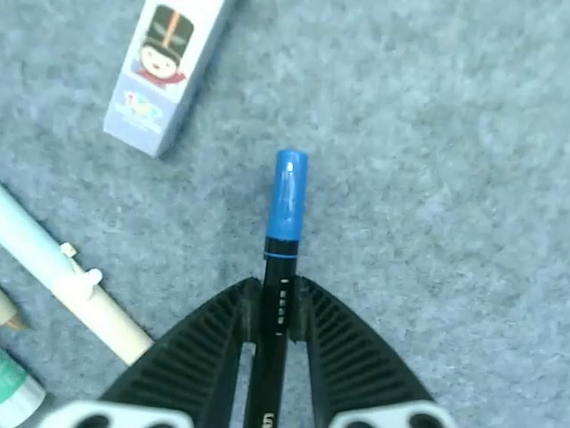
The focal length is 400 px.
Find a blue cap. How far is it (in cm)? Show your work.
Location: (289, 185)
Edges: (283, 240), (293, 149)
Apparent size = √((293 - 283)² + (240 - 149)²) = 92 px
Actual size ≈ 2.7 cm
Distance = focal length × actual size / apparent size = 400 × 2.7 / 92 = 11.7 cm
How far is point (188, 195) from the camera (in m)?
0.131
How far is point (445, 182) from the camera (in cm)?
12.7
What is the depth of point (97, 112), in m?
0.121
